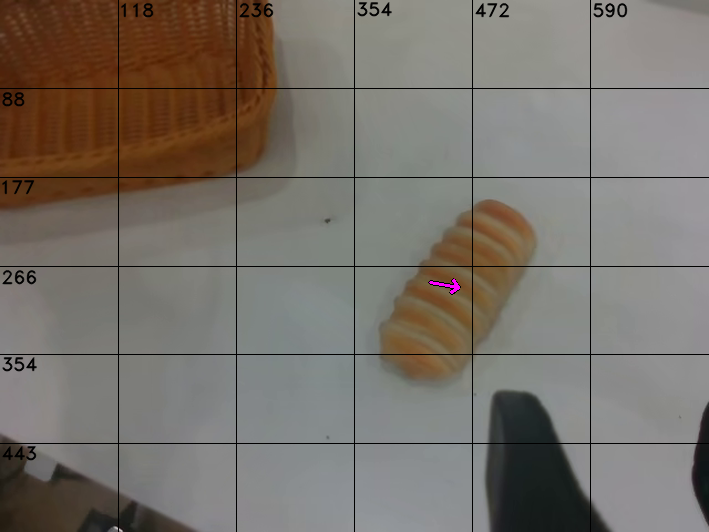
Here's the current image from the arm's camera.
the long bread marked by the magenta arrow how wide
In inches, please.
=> 2.5 in
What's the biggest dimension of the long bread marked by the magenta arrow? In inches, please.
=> 5.6 in
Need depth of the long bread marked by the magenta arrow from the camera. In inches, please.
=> 17.8 in
